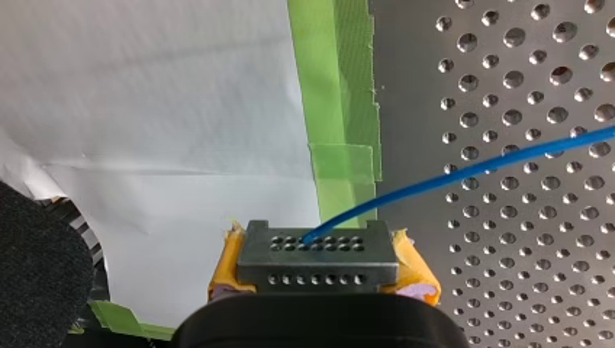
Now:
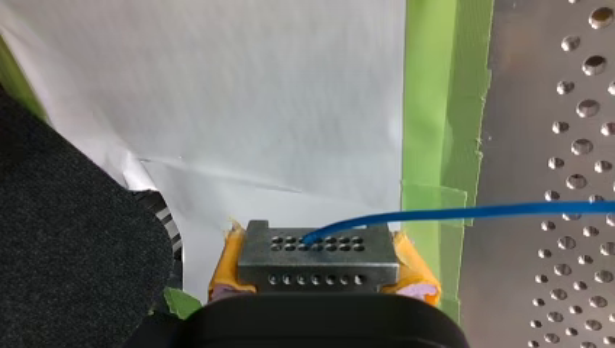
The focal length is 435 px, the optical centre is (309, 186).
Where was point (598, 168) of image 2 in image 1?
[486, 103]
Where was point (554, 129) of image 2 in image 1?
[440, 68]
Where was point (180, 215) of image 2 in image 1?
[96, 221]
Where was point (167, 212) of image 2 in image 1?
[82, 220]
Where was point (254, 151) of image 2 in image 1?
[159, 136]
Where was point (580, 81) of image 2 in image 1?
[456, 16]
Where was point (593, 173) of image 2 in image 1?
[483, 108]
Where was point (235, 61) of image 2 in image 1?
[122, 39]
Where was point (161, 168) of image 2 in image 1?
[66, 171]
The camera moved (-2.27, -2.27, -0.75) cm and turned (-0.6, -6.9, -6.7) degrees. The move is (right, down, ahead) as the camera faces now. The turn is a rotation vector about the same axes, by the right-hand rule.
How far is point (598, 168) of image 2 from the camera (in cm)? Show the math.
In image 1: (486, 103)
Lens distortion: small
With the camera's turn undone = (486, 103) rotated by (0.6, 6.9, 6.7) degrees = (560, 119)
Disparity in y = 119 - 168 = -49 px
Pixels from centre = 119 - 186 = -67 px
Depth = (focal length × move down - pixels from centre × move ahead) / disparity = (435 × (-2.27) - (-67) × (-0.75)) / (-49) = (-987.45 - 50.25) / (-49) = -1037.7 / (-49) = 21.2 cm
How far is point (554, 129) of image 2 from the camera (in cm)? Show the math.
In image 1: (440, 68)
Lens distortion: small
With the camera's turn undone = (440, 68) rotated by (0.6, 6.9, 6.7) degrees = (514, 77)
Disparity in y = 77 - 129 = -52 px
Pixels from centre = 77 - 186 = -109 px
Depth = (focal length × move down - pixels from centre × move ahead) / disparity = (435 × (-2.27) - (-109) × (-0.75)) / (-52) = (-987.45 - 81.75) / (-52) = -1069.2 / (-52) = 20.6 cm
